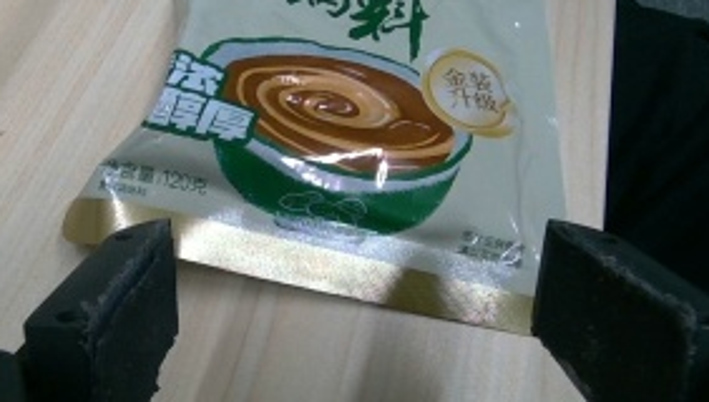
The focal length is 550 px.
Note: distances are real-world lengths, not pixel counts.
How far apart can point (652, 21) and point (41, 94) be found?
300 millimetres

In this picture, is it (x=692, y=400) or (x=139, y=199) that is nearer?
(x=692, y=400)

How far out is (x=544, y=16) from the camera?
18.5 centimetres

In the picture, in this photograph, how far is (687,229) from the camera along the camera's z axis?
0.806 feet

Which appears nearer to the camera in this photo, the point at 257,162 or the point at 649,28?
the point at 257,162

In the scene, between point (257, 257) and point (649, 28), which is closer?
point (257, 257)

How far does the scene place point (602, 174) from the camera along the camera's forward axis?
0.538 ft

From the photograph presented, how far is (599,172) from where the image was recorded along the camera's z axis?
0.539 ft

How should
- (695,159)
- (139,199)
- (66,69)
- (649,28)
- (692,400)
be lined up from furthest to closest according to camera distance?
(649,28) → (695,159) → (66,69) → (139,199) → (692,400)

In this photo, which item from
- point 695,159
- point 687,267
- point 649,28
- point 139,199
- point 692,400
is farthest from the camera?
point 649,28

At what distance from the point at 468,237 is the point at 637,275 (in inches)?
2.40

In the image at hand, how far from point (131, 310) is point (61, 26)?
0.12 meters

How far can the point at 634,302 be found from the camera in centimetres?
7.6

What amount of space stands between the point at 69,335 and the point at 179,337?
6.4 centimetres

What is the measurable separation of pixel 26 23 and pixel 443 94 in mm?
120

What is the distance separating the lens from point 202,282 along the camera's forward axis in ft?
0.42

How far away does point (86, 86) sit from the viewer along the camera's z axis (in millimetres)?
146

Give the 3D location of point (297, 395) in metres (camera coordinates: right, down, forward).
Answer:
(-0.013, 0.044, 0.122)

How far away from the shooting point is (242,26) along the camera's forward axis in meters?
0.14

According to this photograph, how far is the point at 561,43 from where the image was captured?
18.3cm

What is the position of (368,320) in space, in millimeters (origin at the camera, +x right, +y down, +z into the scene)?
(3, 29, 133)

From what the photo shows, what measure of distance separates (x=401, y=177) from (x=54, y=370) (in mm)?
90

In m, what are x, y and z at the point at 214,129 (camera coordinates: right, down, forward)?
(-0.032, -0.016, 0.124)
